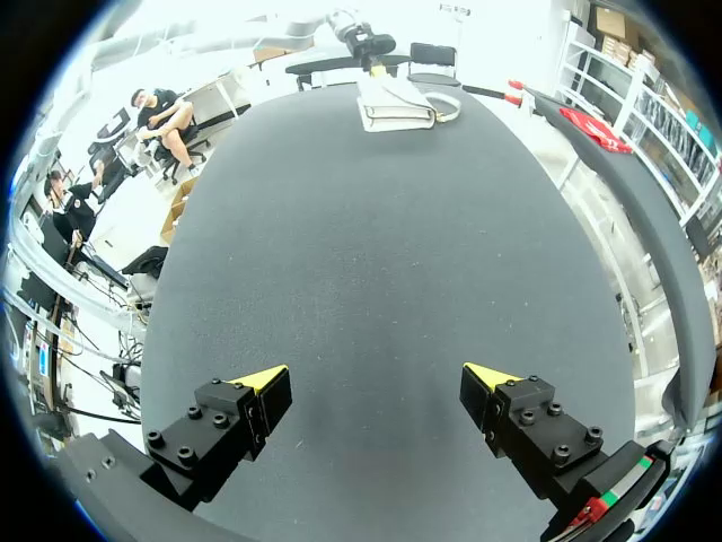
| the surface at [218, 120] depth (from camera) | 212.4 cm. |
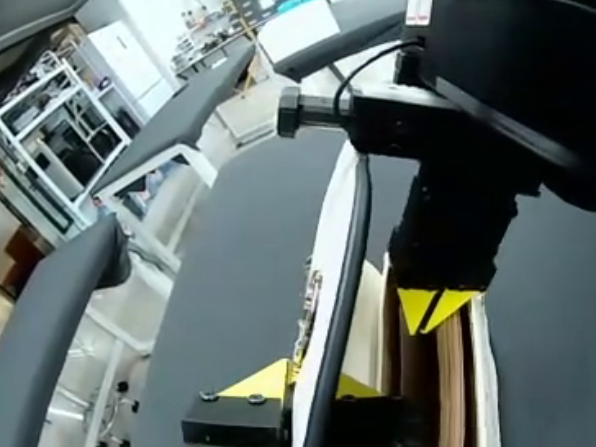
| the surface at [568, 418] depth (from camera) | 16.5 cm. |
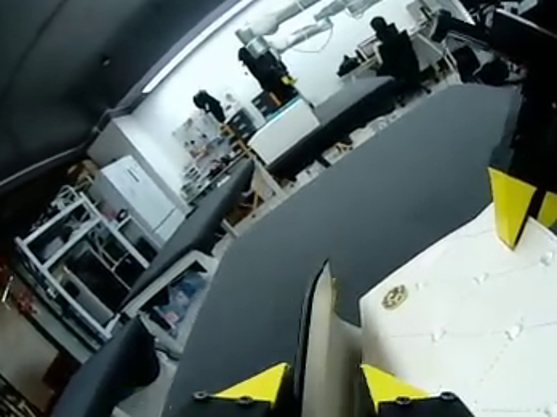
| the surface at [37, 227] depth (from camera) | 305.8 cm. |
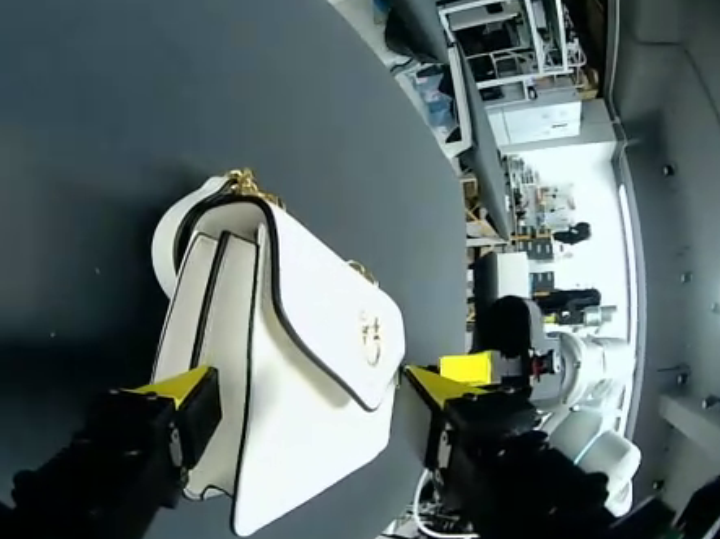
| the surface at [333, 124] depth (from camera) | 31.6 cm. |
